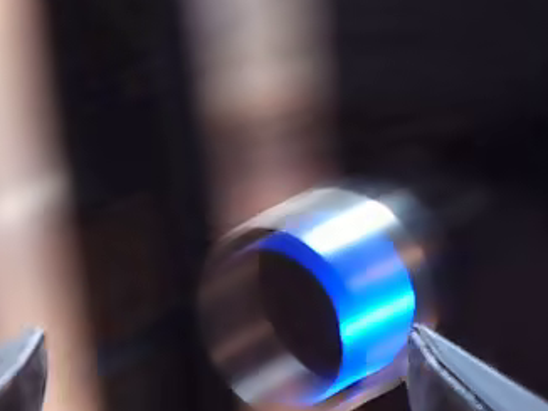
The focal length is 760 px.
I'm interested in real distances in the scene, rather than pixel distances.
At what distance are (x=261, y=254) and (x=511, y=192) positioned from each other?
0.063 meters

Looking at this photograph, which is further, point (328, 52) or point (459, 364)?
point (328, 52)

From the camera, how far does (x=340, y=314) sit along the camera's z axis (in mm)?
187

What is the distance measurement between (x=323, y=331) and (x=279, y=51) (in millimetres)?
72

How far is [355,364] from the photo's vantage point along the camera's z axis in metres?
0.193

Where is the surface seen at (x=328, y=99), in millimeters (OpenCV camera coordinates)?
(13, -26, 190)

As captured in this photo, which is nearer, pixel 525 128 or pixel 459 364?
pixel 459 364

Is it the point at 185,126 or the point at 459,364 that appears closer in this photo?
the point at 459,364

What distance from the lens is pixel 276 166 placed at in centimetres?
20.4

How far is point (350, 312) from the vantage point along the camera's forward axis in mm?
186

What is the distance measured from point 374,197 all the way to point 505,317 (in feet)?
0.134

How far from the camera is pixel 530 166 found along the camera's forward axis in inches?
6.71

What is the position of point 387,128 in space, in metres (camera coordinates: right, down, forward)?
(0.027, -0.018, 0.184)

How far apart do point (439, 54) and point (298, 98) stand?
1.50 inches

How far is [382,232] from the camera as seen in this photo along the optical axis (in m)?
0.187

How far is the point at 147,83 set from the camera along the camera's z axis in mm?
203

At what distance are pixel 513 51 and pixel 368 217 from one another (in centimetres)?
5.0

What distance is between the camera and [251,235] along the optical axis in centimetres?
20.0

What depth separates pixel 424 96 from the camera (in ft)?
0.580

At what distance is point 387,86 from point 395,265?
0.043 metres

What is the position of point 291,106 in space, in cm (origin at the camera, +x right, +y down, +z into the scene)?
(0.4, -2.5, 19.6)
